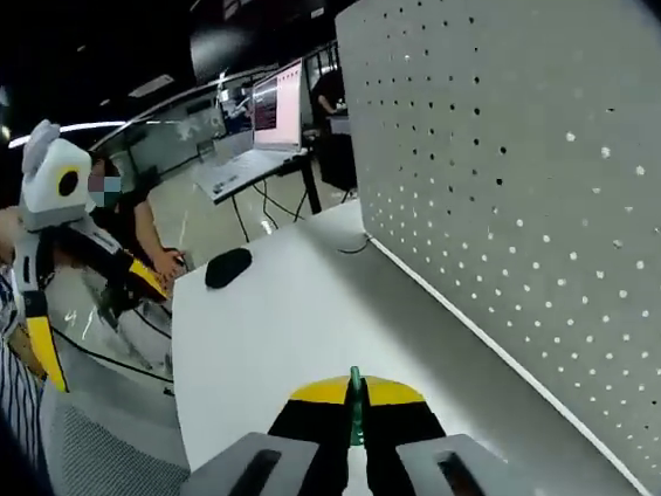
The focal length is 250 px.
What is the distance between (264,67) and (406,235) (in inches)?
240.33

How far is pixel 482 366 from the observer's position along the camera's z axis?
20.7cm

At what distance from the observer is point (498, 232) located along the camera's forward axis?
0.174 metres

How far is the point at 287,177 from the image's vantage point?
333.2 centimetres

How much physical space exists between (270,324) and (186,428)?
190 mm

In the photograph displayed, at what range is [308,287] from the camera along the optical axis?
36.9cm

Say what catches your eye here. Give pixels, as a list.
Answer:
- green hook [357,407]

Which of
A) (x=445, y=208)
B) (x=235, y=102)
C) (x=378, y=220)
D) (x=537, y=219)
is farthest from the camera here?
(x=235, y=102)

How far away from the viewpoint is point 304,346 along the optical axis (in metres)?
0.284

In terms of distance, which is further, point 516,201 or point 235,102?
point 235,102

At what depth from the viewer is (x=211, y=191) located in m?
0.546

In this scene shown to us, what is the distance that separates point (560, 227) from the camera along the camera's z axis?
114 millimetres

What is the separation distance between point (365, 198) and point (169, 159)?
249.72 inches

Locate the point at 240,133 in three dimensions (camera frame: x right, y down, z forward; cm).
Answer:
(-156.1, -193.7, 370.2)

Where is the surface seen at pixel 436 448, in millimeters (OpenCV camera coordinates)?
(26, 52, 44)

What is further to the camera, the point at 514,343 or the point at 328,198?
the point at 328,198

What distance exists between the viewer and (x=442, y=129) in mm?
186

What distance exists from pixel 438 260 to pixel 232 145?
4.253m
